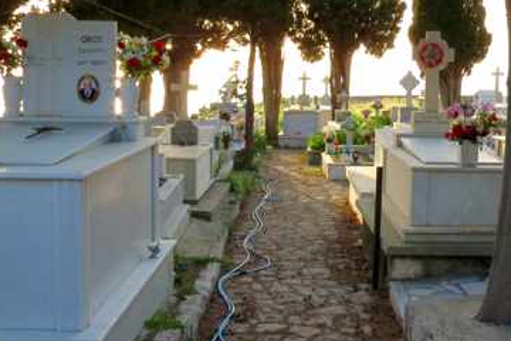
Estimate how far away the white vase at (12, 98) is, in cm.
644.1
